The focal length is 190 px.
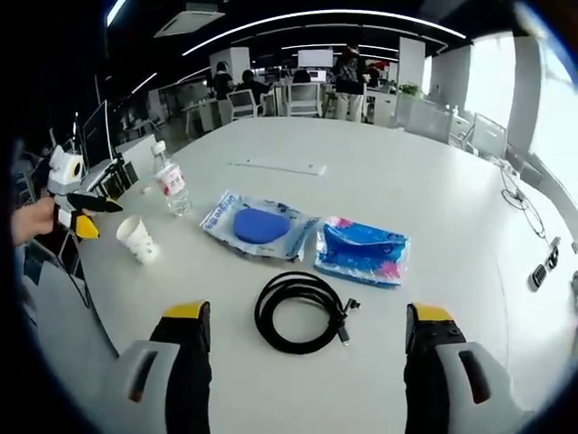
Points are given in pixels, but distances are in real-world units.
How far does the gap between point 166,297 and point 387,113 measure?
9.810 ft

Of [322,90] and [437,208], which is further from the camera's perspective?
[322,90]

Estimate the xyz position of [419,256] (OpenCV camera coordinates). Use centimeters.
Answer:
(19.4, 5.8, 27.5)

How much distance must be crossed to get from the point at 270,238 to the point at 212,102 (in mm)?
4225

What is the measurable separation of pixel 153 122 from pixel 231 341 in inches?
222.55

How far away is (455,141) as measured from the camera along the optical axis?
4.764 feet

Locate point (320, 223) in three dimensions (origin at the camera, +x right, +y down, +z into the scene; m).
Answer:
(0.026, 0.003, 0.302)

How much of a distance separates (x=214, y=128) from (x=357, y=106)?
3013 millimetres

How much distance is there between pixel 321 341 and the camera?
187 millimetres

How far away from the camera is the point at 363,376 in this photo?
0.16 m

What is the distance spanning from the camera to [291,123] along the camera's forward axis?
0.85 m

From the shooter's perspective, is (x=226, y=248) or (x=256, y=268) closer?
(x=256, y=268)

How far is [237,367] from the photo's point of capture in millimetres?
169

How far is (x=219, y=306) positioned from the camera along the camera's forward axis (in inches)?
9.03

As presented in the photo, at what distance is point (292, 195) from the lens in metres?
0.41

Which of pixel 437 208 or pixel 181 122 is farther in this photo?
pixel 181 122

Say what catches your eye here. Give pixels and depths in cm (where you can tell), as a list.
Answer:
- coiled black cable [300, 312]
- white table [378, 172]: 47.3 cm

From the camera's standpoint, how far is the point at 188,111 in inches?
136.97
